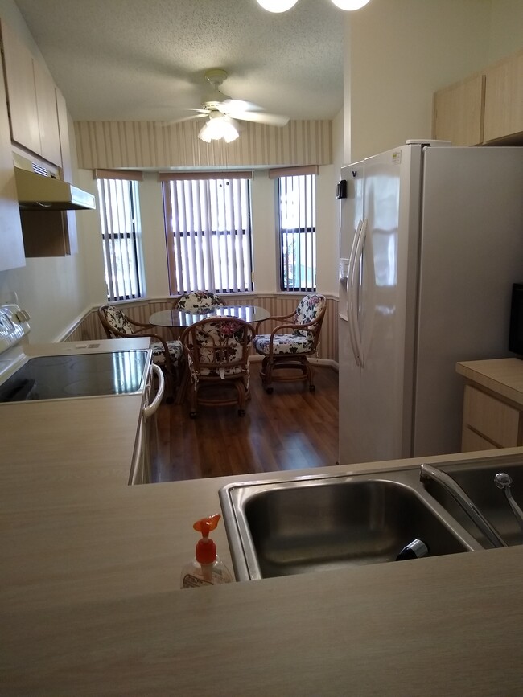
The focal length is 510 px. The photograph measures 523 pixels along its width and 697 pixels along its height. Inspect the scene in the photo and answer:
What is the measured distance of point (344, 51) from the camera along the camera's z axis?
296 centimetres

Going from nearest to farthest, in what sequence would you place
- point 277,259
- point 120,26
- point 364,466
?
point 364,466 → point 120,26 → point 277,259

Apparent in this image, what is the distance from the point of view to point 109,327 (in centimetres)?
465

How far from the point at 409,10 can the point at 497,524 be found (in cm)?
276

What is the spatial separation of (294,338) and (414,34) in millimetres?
2943

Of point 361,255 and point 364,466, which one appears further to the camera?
point 361,255

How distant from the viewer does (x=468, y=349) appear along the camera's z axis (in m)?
2.45

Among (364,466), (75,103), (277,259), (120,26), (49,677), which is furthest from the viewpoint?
(277,259)

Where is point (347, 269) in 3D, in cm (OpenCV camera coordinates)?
(50, -46, 299)

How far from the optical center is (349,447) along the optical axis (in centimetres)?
312

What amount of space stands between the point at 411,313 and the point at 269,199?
4045mm

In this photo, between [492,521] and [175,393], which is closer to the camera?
[492,521]

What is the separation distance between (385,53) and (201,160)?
3005 millimetres

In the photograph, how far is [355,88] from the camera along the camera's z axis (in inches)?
113

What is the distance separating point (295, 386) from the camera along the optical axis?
5258mm

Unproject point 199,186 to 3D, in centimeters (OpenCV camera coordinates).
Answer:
(-72, -188, 595)

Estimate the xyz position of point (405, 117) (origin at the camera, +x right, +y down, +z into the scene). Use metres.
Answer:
(0.82, -1.32, 2.93)

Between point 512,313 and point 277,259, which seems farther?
point 277,259

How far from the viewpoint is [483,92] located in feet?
8.13

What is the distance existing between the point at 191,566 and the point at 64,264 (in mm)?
3698

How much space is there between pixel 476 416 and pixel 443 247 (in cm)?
77

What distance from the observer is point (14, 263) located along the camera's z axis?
1656 millimetres

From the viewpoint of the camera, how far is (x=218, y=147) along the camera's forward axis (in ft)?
18.1
